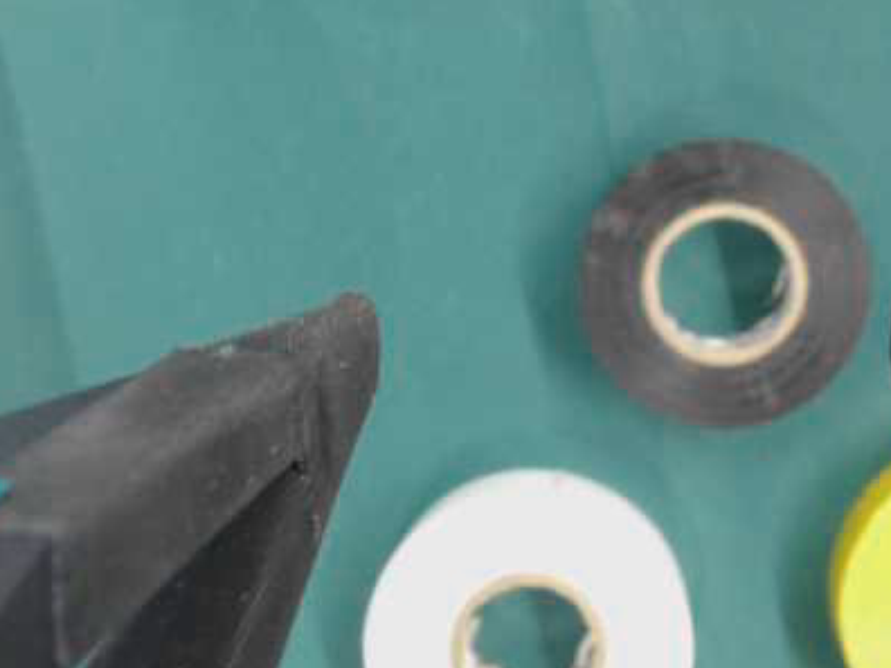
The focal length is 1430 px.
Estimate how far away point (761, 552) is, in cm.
35.4
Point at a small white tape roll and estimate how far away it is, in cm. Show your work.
Location: (525, 527)
Edges: (367, 615), (689, 615)
Size in the image = 689 - 367 = 322 px
Actual size ≈ 7.6 cm
Depth = focal length * actual size / size in the image = 1430 * 7.6 / 322 = 33.8 cm
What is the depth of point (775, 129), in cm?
34.5
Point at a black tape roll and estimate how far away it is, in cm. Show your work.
Location: (750, 376)
Edges: (581, 282), (867, 282)
Size in the image = 867 - 581 = 286 px
Actual size ≈ 6.6 cm
Depth = focal length * actual size / size in the image = 1430 * 6.6 / 286 = 33.0 cm
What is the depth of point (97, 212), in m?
0.346
